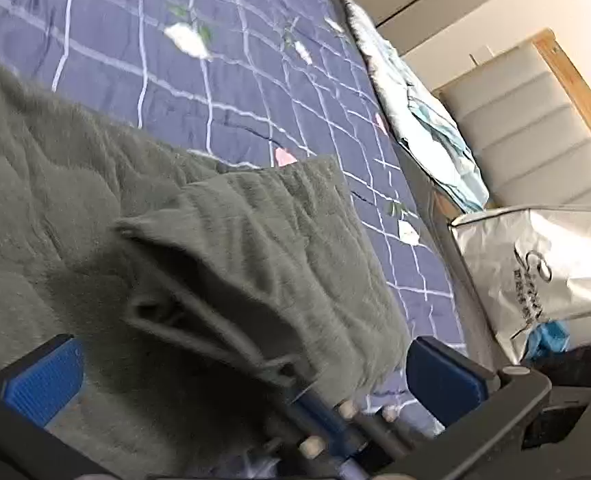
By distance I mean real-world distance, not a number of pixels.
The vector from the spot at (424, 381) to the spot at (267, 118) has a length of 0.37 meters.
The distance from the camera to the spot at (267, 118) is 0.46 meters.
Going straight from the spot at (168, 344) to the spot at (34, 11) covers 0.24 meters.
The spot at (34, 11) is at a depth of 0.28 meters.
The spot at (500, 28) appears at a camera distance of 2.09 meters.
